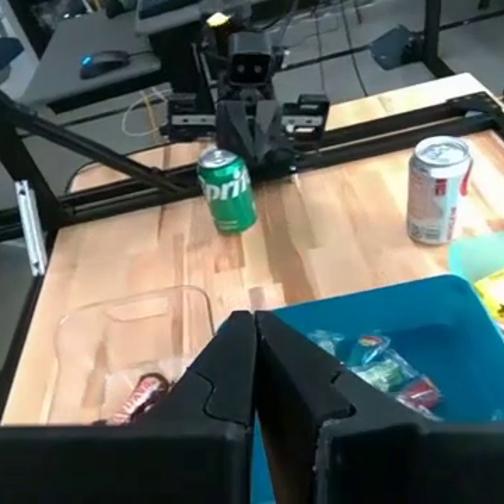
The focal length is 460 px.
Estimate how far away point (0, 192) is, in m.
1.967
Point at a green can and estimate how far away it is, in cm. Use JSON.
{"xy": [223, 172], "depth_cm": 59.5}
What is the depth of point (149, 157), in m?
0.894
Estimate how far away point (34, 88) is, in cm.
114.5
